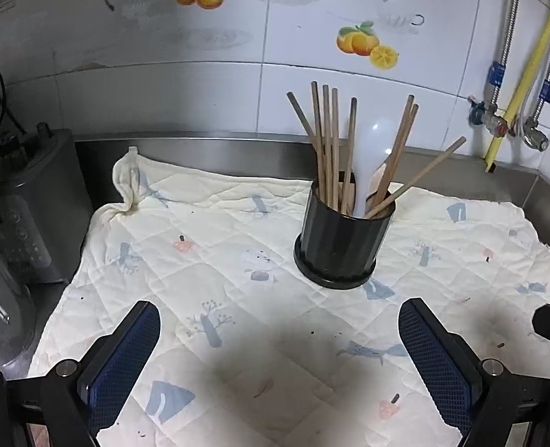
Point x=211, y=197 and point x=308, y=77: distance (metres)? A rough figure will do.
~0.23 m.
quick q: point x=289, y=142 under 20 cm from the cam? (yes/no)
No.
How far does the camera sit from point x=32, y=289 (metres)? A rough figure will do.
~0.32 m.
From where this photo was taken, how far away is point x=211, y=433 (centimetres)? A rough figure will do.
~23 cm.
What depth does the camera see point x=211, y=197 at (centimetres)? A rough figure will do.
~48 cm.
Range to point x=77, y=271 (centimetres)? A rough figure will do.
~35 cm.
